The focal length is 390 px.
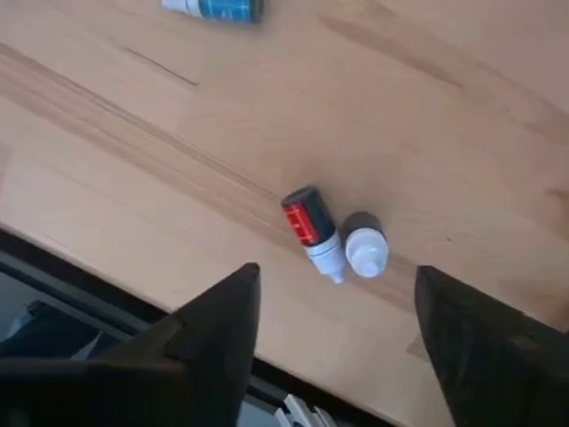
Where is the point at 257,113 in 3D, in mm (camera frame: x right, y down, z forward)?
(-12, -47, 182)

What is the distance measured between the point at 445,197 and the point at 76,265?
20.4cm

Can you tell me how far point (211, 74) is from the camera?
17.9cm

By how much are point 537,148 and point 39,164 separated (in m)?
0.25

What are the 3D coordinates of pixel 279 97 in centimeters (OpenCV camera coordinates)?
(-0.2, -5.3, 17.8)

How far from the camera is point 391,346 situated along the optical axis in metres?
0.21

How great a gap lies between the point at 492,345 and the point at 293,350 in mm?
168

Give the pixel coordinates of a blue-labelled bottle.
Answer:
(213, 8)

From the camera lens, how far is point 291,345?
22.1 cm

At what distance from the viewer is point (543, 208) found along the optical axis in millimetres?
175

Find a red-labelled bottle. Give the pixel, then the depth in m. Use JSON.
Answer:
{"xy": [311, 229], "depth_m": 0.177}

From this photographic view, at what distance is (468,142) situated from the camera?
171mm

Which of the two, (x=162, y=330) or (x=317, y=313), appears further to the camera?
(x=317, y=313)

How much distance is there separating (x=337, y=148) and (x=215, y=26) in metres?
0.08

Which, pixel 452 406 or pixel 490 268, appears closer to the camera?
pixel 452 406

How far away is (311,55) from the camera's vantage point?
0.558 ft

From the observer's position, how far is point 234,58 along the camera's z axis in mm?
175

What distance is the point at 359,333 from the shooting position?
0.21 meters

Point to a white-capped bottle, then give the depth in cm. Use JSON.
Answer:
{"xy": [365, 247], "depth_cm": 16.4}

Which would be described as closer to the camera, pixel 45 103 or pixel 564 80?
pixel 564 80
